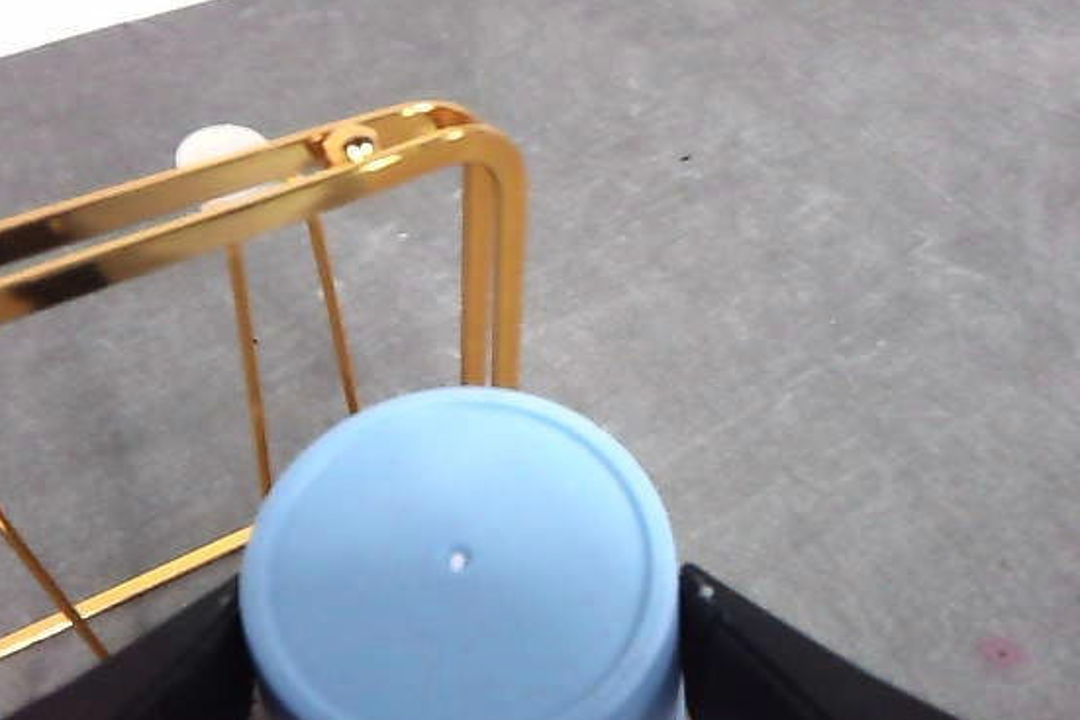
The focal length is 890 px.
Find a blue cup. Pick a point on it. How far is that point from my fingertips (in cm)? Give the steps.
Where the fingertips would meet: at (466, 598), depth ≈ 13.3 cm
Blue cup: at (459, 589), depth ≈ 10.5 cm
Ahead = object depth − fingertip depth = 10.5 − 13.3 = -2.8 cm
Right of the fingertips ≈ -0.1 cm
Down from the fingertips ≈ -0.7 cm
Total distance = √(ahead² + right² + down²) = √((-2.8)² + (-0.1)² + (-0.7)²) = 2.9 cm
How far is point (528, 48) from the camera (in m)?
0.501
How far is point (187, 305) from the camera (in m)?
0.368
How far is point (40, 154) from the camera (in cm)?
43.8
